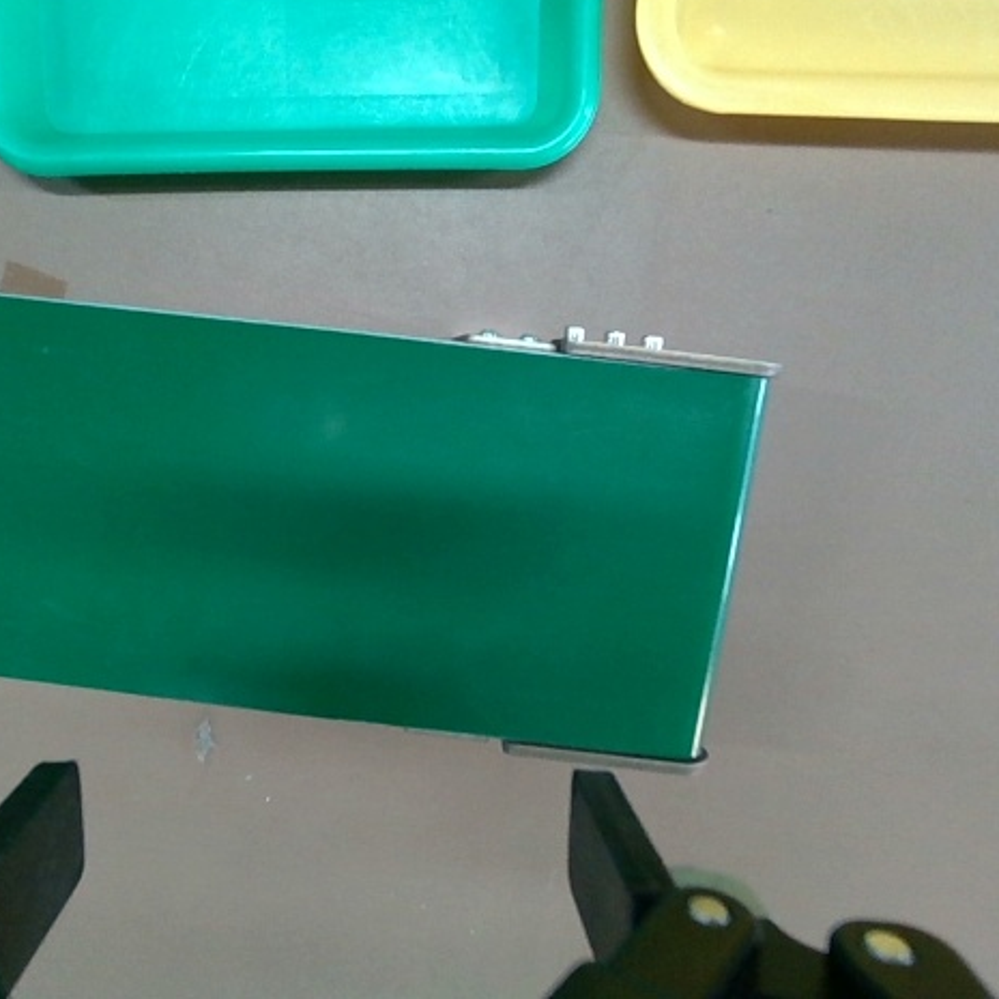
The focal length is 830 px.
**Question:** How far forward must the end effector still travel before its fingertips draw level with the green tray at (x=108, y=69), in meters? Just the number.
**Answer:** 0.216

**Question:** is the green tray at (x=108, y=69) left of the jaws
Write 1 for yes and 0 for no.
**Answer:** 1

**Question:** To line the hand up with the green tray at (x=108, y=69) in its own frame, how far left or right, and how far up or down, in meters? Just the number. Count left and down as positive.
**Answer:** (0.106, -0.215)

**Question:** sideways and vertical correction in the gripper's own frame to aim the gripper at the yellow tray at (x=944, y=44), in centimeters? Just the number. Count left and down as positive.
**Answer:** (-23.8, -21.8)

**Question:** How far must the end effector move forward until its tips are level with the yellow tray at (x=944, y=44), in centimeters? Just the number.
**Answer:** 19.4

